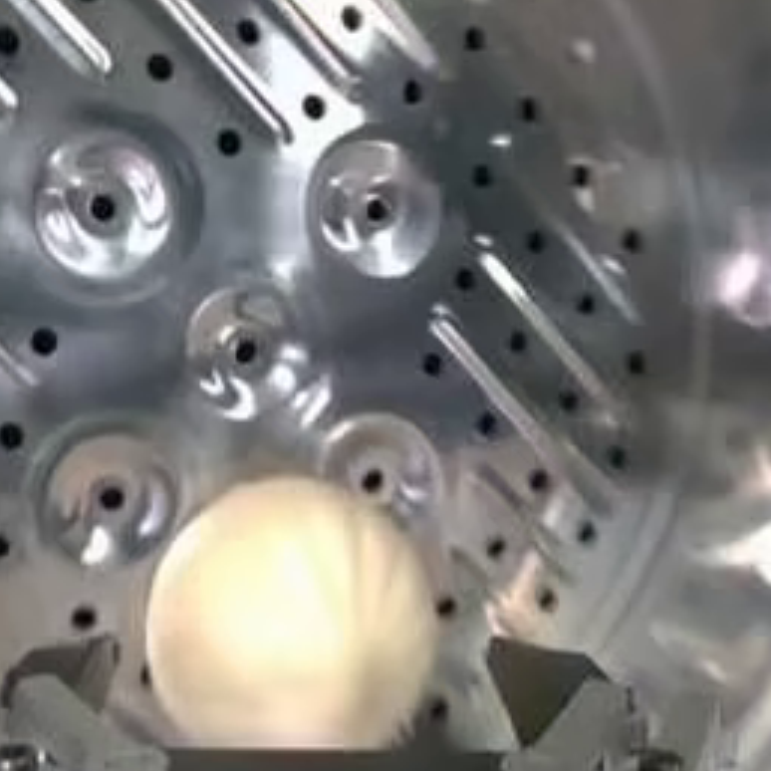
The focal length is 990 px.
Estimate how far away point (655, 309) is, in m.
0.28
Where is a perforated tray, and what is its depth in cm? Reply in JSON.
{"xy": [189, 291], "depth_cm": 25.0}
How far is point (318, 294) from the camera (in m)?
0.26
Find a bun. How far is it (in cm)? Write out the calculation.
Location: (294, 611)
Endpoints: (147, 612), (437, 612)
Size in the image = 437 − 147 = 290 px
Physical size ≈ 7.2 cm
Distance from the camera = focal length × physical size ÷ size in the image = 990 × 7.2 ÷ 290 = 24.6 cm
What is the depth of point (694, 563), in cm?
27.0
